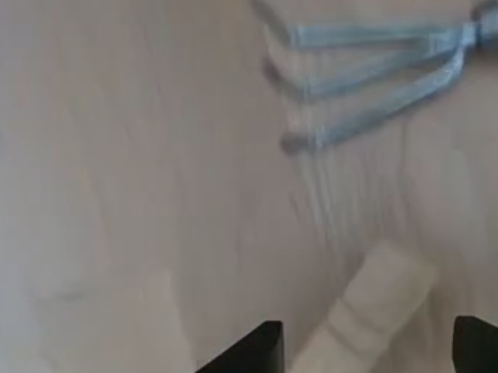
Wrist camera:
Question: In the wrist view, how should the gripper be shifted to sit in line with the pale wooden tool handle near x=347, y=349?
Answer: left 3 mm, then down 19 mm

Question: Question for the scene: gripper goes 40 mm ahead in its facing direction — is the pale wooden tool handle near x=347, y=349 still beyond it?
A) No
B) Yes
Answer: A

